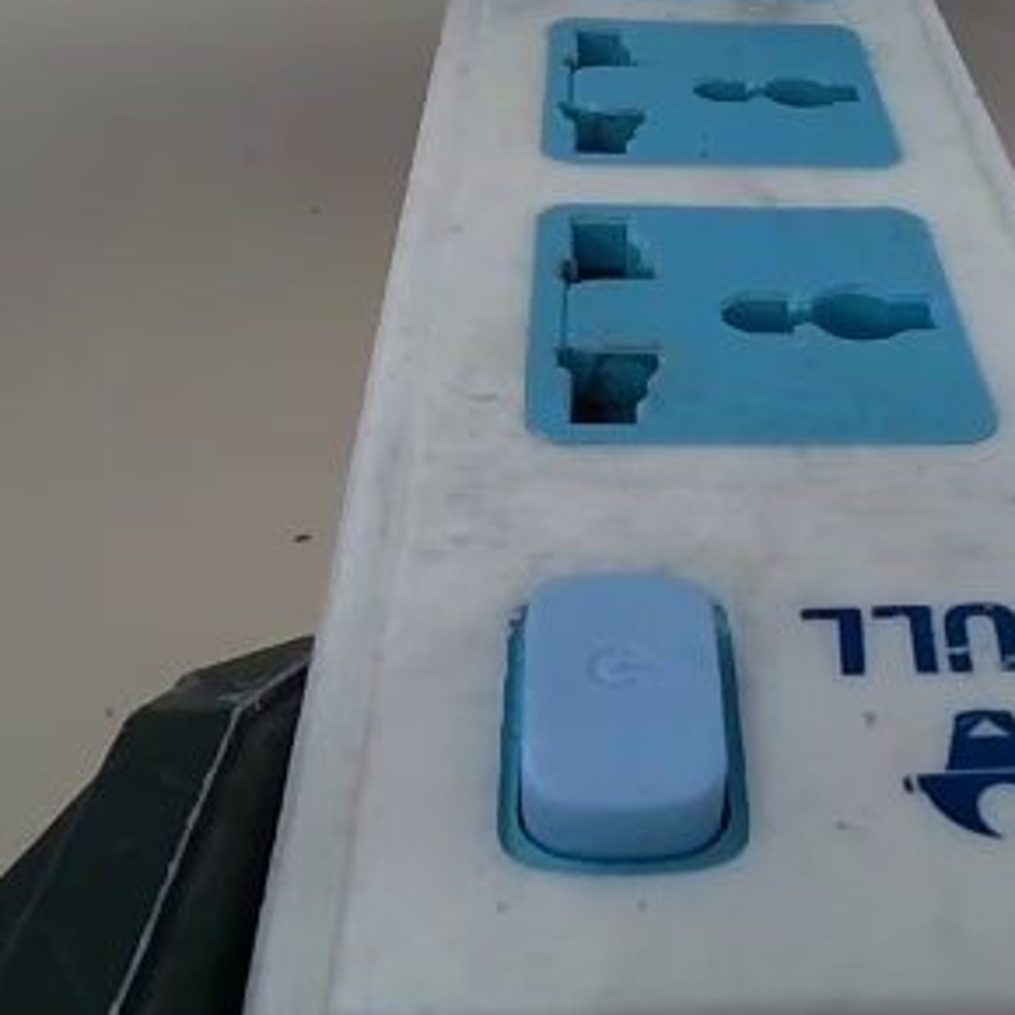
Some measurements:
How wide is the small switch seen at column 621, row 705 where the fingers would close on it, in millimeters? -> 10
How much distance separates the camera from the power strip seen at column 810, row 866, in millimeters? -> 66
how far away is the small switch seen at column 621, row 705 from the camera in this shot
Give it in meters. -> 0.068
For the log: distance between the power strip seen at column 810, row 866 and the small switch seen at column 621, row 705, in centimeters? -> 1.2
